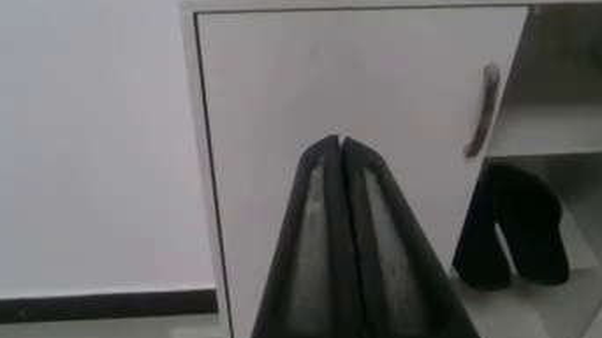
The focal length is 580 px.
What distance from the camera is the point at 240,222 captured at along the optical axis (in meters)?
0.52

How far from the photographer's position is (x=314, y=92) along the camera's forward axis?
1.438 ft

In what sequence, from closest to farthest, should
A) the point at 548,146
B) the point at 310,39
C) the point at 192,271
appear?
the point at 310,39 → the point at 548,146 → the point at 192,271

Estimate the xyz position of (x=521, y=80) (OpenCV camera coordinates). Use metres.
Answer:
(0.260, -0.105, 0.688)

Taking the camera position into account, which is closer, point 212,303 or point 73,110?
point 73,110

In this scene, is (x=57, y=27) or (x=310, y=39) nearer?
(x=310, y=39)

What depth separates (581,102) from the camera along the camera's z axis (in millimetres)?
668

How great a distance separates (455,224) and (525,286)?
1.627ft

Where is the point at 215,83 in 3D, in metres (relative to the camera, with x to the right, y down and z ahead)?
(-0.063, -0.062, 0.420)

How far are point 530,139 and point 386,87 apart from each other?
0.768ft

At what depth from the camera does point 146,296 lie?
103.8 cm

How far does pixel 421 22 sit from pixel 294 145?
0.14 m

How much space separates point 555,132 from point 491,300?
433 millimetres

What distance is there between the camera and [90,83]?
0.74 meters

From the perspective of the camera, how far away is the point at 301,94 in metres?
0.44

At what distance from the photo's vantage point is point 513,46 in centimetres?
44.0

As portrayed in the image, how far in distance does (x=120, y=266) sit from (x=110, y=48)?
433 mm

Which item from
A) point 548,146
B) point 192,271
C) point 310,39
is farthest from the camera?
point 192,271

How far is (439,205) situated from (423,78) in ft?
0.49

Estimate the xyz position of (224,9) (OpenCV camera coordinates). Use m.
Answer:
(-0.051, -0.105, 0.384)

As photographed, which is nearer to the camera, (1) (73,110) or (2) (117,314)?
(1) (73,110)

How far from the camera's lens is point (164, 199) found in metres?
0.89

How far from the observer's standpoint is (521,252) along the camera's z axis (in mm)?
770
